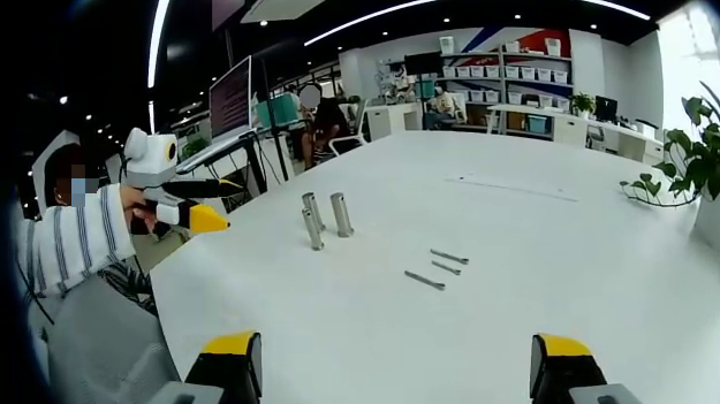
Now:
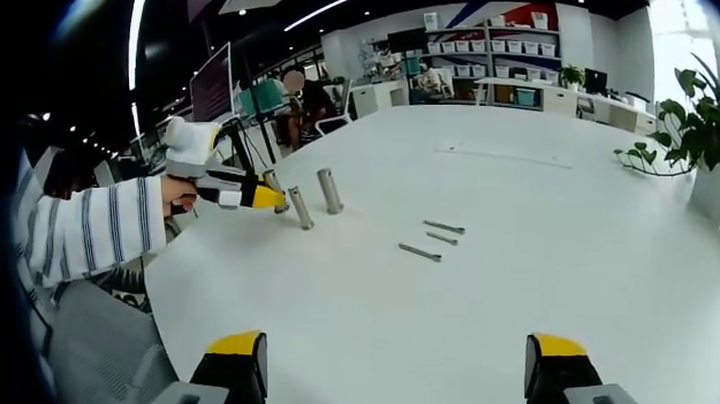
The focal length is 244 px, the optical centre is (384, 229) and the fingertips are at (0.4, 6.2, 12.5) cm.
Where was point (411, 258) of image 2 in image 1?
[416, 285]
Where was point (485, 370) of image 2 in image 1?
[482, 392]
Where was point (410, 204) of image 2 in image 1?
[418, 232]
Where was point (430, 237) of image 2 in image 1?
[435, 266]
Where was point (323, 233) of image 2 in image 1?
[332, 254]
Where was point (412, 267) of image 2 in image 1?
[416, 294]
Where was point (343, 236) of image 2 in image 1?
[352, 259]
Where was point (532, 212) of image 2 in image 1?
[535, 244]
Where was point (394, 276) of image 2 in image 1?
[398, 301]
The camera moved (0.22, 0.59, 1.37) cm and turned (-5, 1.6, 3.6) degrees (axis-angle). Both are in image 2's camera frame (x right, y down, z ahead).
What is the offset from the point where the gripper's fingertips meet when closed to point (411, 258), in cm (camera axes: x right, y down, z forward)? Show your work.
Match in image 1: (416, 285)
Lens distortion: small
With the camera's turn undone = (416, 285) rotated by (5, -1.6, -3.6) degrees = (411, 261)
Parallax in y = 261 - 258 = 3 px, too small to triangulate
Estimated depth ≈ 24.8 cm
Right of the camera = (x - centre x) · depth / focal length = (411 - 384) · 24.8 / 244 = 2.7 cm
Down from the camera = (y - centre y) · depth / focal length = (258 - 229) · 24.8 / 244 = 2.9 cm
From the fingertips = (right, down, depth) - fingertips = (2.7, 2.9, 24.8) - (0.4, 6.2, 12.5) = (2.3, -3.3, 12.3) cm
Between the fingers? no
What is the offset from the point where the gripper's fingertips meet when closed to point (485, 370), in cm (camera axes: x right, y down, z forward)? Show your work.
Match in image 1: (482, 392)
Lens distortion: too large to triangulate
Estimated depth ≈ 14.2 cm
Right of the camera ≈ 7.2 cm
Down from the camera ≈ 10.0 cm
From the fingertips = (right, down, depth) - fingertips = (7.2, 10.0, 14.2) - (0.4, 6.2, 12.5) = (6.8, 3.8, 1.7) cm
Between the fingers? no
